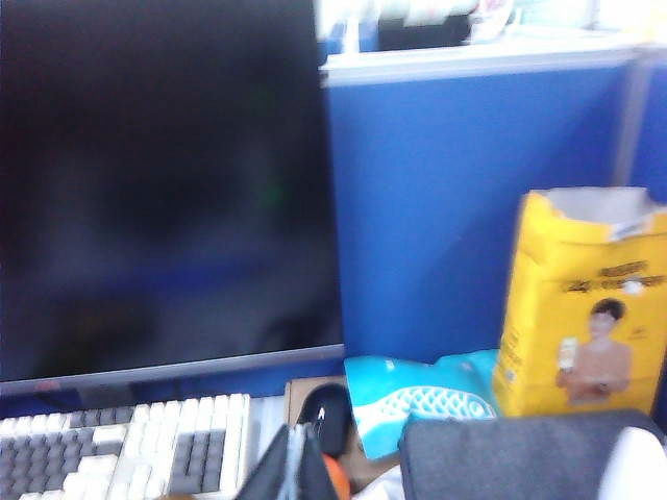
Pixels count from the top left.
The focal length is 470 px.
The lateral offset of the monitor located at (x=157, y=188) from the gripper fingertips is 15.4cm left.
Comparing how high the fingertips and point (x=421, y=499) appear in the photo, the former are higher.
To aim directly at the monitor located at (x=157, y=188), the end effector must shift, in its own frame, down.
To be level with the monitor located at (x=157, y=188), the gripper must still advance 31.1cm.
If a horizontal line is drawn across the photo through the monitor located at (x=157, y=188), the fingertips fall below it.
